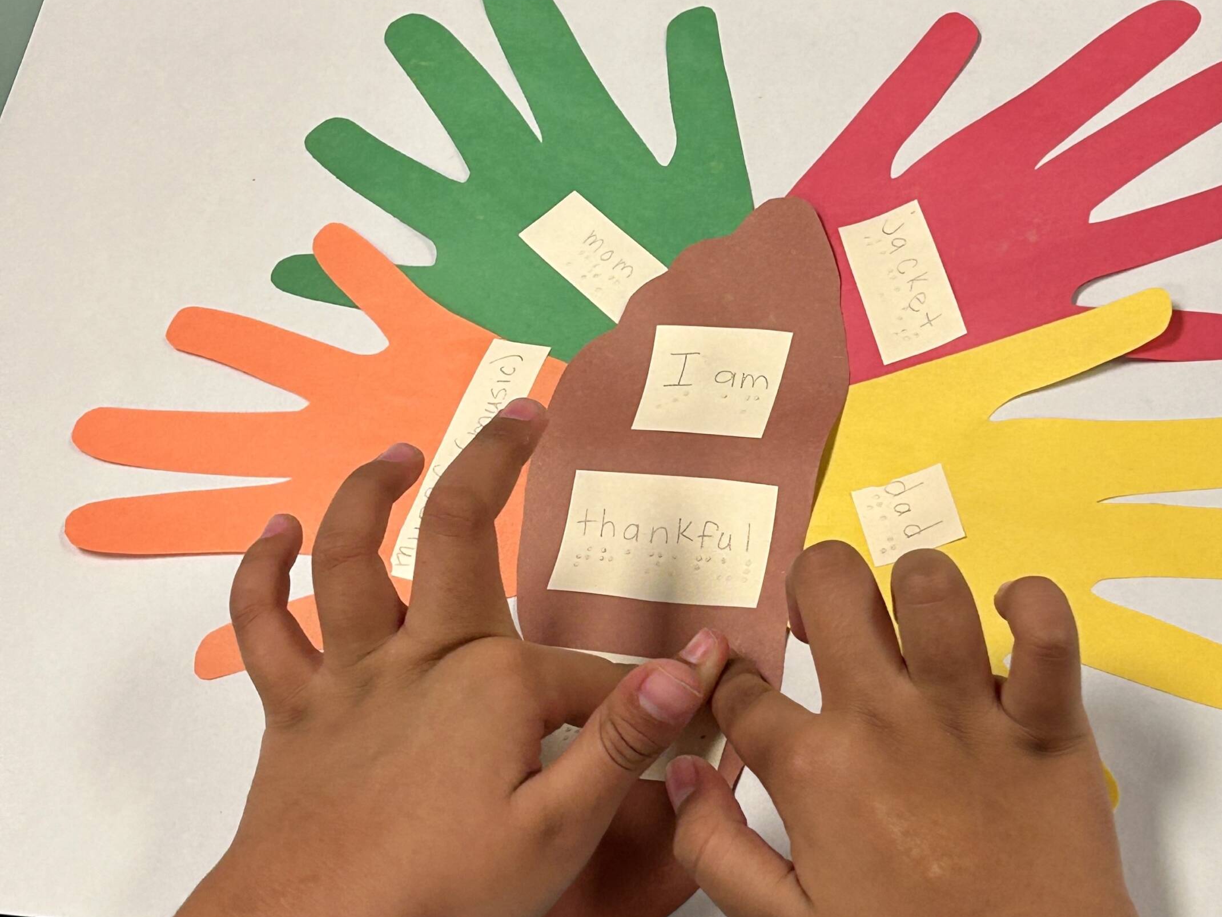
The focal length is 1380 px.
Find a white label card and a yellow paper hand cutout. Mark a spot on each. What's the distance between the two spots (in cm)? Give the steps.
White label card: pixel (466, 421), depth ≈ 37.0 cm
Yellow paper hand cutout: pixel (1074, 484), depth ≈ 33.8 cm
Gap across the image ≈ 15.6 cm
Depth gap = 37.0 - 33.8 = 3.2 cm
Distance = √(gap across the image² + depth gap²) = √(15.6² + 3.2²) = 15.9 cm
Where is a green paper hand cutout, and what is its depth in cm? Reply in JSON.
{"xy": [537, 164], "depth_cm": 40.8}
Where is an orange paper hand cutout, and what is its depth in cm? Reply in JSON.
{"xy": [294, 436], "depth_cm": 38.2}
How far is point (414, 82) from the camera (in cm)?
43.5
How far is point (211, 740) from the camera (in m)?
0.350
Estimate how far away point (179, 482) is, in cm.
38.6
